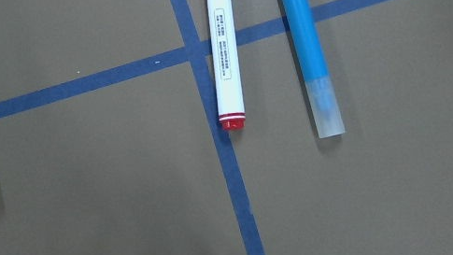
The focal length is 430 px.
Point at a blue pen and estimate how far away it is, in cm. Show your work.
Position in the image: (318, 84)
Edges: (293, 36), (315, 30)
Span in the image = sqrt((315 - 293)^2 + (36 - 30)^2) = 23 px
Actual span: about 1.4 cm
Distance = focal length * actual span / span in the image = 430 * 1.4 / 23 = 26.2 cm
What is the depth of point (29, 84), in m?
0.273
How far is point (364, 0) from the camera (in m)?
0.278
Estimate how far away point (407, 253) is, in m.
0.250
